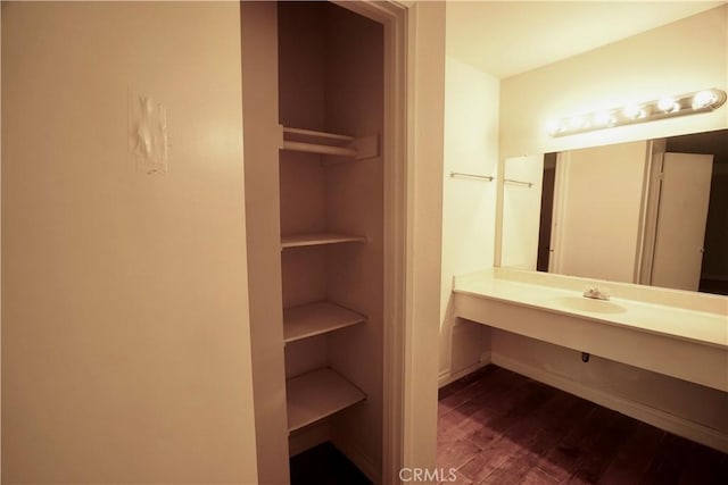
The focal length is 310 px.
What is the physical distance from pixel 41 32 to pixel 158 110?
147 mm

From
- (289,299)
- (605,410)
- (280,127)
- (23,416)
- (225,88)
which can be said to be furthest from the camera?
(605,410)

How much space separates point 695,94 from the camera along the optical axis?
175 centimetres

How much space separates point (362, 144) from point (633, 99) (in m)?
1.85

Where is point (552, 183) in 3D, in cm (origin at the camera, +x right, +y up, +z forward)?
(148, 46, 242)

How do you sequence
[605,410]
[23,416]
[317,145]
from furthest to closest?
[605,410] > [317,145] > [23,416]

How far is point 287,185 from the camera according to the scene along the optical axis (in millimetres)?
1686

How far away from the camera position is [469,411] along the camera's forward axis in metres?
2.21

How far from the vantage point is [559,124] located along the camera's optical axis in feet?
7.57

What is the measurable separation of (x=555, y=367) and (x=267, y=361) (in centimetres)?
233

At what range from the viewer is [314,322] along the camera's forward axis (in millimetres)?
1583

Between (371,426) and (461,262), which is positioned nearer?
(371,426)

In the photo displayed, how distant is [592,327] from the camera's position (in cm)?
178

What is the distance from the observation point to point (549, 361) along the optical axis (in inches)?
97.7

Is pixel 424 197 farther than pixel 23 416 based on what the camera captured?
Yes

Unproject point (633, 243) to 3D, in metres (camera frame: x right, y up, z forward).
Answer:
(1.81, -0.01, 2.08)

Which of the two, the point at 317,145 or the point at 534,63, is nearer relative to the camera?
the point at 317,145

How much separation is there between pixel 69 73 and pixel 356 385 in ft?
5.49

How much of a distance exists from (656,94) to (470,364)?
7.55 feet

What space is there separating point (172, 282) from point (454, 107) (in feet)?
7.58

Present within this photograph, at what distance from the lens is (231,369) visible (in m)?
0.61

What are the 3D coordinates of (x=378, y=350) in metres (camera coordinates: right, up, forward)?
(0.07, -0.54, 1.53)

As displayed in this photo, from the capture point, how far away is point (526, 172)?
2.57 metres
